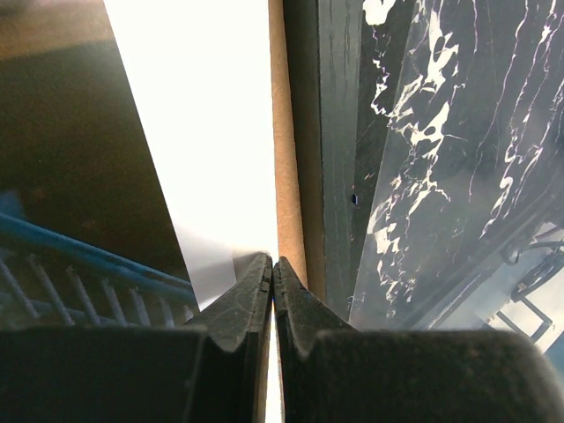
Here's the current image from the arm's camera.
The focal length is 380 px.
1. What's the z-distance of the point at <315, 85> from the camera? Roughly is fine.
10 cm
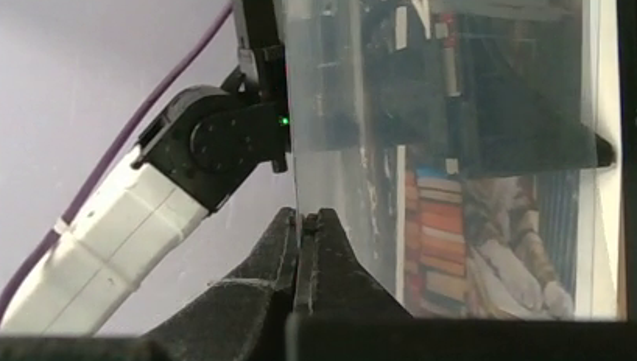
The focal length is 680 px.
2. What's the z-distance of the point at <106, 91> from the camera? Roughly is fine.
83 cm
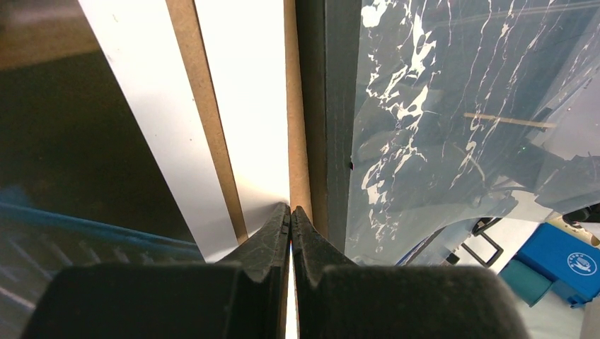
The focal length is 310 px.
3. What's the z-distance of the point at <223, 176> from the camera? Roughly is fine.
11 cm
